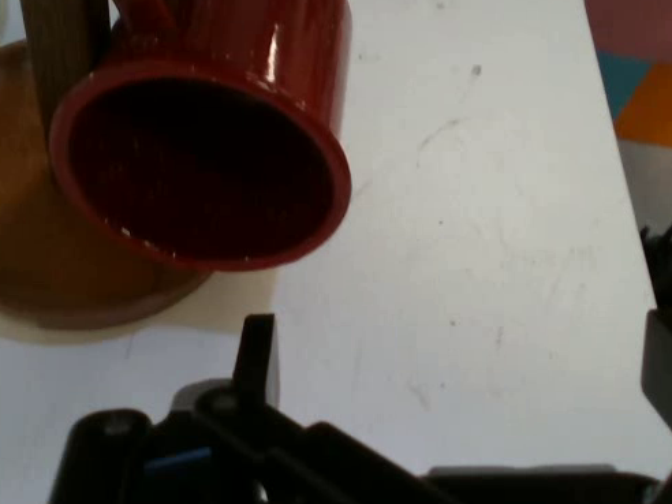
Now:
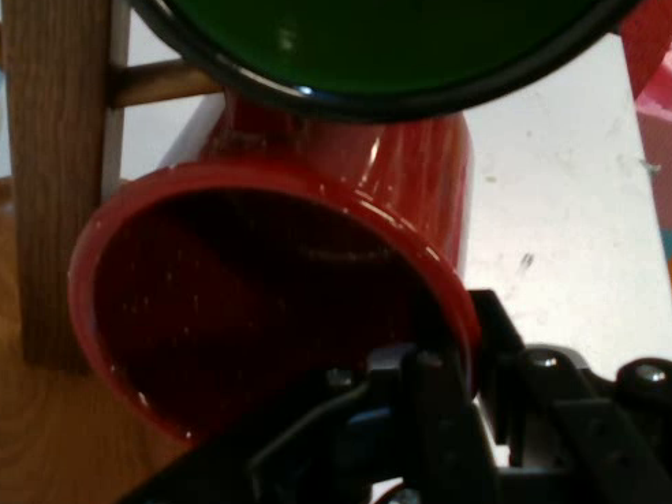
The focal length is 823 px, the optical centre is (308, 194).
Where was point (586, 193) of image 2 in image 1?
[525, 8]
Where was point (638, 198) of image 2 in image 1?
[572, 8]
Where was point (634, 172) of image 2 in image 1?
out of view
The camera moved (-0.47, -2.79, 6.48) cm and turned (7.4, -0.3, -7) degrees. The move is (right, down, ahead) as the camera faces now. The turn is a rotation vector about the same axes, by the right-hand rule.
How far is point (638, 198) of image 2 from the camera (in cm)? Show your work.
In image 1: (572, 8)
Lens distortion: small
With the camera's turn undone = (572, 8) rotated by (-7.4, 0.3, 7) degrees = (586, 150)
Disparity in x = 586 − 638 = -52 px
Pixels from centre = 586 − 308 = 278 px
Depth = (focal length × move right − pixels from centre × move ahead) / disparity = (823 × (-0.47) − 278 × 6.48) / (-52) = (-386.81 − 1801.44) / (-52) = -2188.25 / (-52) = 42.1 cm
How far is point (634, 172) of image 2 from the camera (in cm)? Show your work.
In image 1: out of view, so can't triangulate
Depth by eye ≈ 43.9 cm
